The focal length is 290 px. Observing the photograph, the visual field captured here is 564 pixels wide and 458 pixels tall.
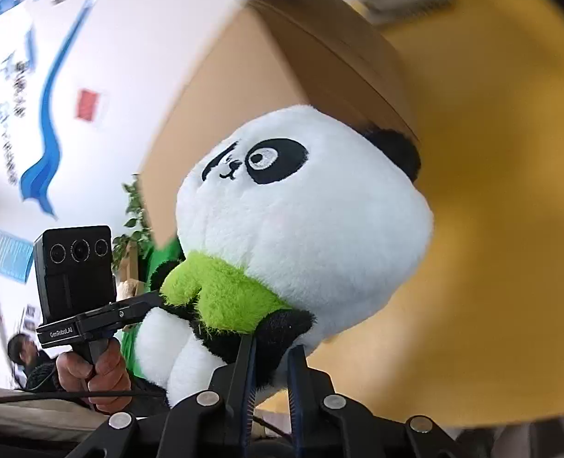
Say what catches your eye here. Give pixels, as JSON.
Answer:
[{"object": "brown cardboard box", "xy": [269, 88]}]

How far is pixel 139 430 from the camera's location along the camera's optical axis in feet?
0.191

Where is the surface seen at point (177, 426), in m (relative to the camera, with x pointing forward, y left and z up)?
(0.057, 0.027, -0.051)

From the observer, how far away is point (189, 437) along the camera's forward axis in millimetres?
54

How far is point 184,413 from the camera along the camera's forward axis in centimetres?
6.3

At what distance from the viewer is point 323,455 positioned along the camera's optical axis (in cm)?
5.9

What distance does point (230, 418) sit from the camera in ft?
0.221

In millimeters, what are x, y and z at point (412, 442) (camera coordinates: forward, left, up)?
(54, -37, -56)

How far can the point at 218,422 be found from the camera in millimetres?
66

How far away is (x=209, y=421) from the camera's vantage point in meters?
0.065

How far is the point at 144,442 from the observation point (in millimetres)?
55
